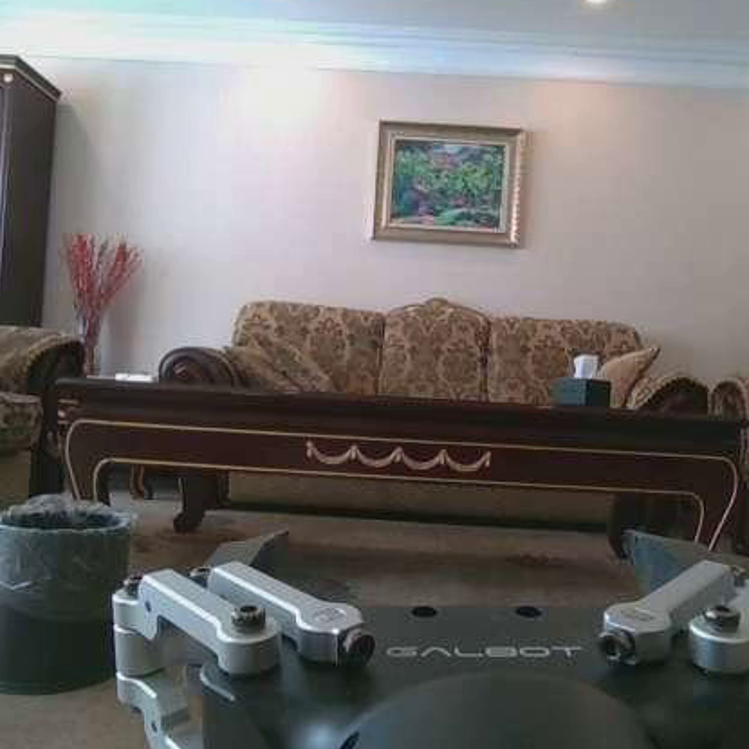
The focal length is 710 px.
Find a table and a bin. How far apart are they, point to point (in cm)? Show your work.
Table: at (399, 452), depth ≈ 165.7 cm
Bin: at (56, 596), depth ≈ 108.1 cm
Difference in the image plane ≈ 53.7 cm
Depth difference = 165.7 − 108.1 = 57.6 cm
Straight-line distance = √(difference in the image plane² + depth difference²) = √(53.7² + 57.6²) = 78.7 cm
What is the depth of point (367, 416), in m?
1.652
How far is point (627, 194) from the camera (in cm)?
365.3
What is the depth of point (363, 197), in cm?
367.7
